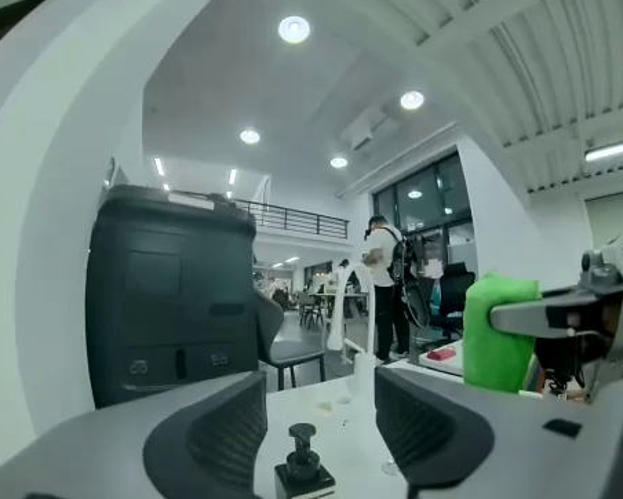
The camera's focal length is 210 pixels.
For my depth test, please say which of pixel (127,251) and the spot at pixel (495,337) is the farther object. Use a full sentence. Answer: In this photo, of pixel (127,251) and the spot at pixel (495,337), the more distant one is pixel (127,251).
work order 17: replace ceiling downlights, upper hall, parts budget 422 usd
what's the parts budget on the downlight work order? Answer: the parts budget is 422 usd.
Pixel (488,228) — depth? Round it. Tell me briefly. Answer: Along the camera's viewing axis, pixel (488,228) is 3.6 m out.
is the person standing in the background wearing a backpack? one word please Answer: yes
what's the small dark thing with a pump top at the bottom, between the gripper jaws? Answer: a pump bottle
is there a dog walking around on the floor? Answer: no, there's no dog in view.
